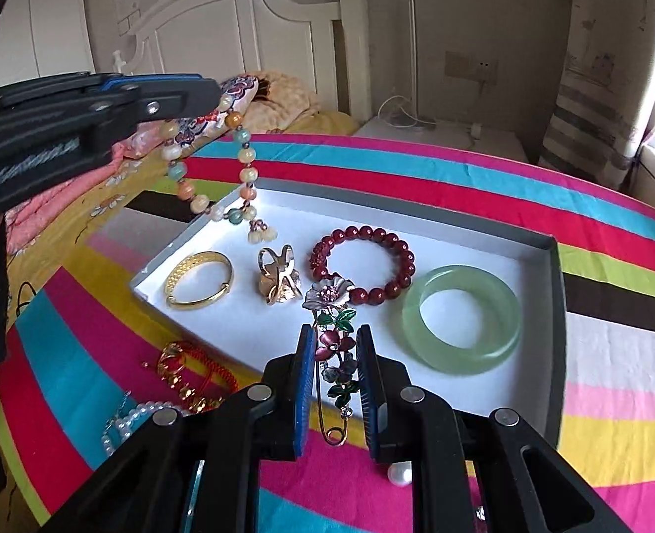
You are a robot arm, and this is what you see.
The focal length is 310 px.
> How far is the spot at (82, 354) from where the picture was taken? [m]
About 0.194 meters.
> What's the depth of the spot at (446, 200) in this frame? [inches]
11.6 inches, roughly.
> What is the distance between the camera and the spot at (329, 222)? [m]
The depth is 0.276 meters.
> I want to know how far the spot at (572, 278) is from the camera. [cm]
I'd estimate 19.9 centimeters.
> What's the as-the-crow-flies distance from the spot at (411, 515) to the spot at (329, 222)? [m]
My estimate is 0.235 meters.
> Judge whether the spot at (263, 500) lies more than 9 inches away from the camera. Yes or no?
no
